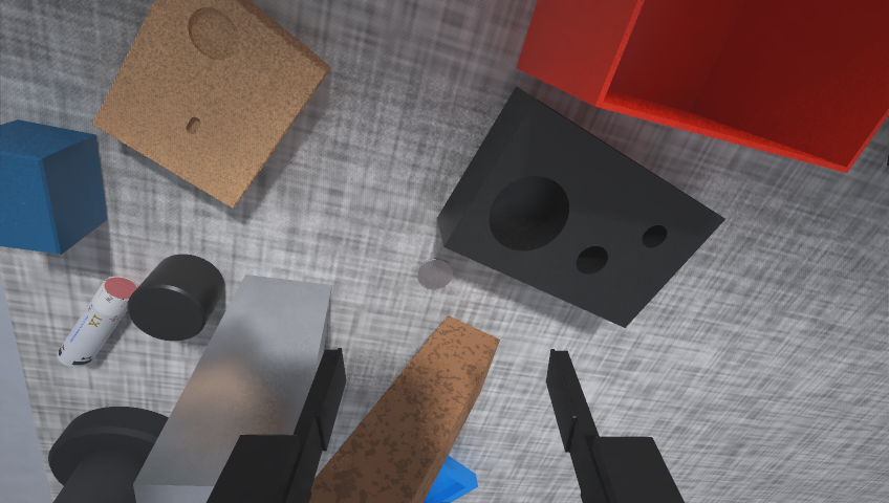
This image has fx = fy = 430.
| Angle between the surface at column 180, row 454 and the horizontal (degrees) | 90 deg |
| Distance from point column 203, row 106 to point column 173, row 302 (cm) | 10.5 centimetres |
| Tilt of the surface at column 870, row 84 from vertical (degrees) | 0 deg |
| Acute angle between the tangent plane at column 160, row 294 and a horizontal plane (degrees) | 0 deg |
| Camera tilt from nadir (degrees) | 30 deg |
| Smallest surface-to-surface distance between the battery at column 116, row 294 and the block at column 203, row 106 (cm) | 9.0 centimetres |
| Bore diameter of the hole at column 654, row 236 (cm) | 1.4 centimetres |
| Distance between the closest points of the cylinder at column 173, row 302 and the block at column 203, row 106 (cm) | 5.1 centimetres |
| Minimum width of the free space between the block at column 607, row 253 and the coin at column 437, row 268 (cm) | 2.3 centimetres |
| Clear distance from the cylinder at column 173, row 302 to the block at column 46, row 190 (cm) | 3.4 centimetres |
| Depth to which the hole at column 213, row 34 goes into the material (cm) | 0.3 centimetres |
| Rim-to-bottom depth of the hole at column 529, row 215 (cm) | 2.2 centimetres |
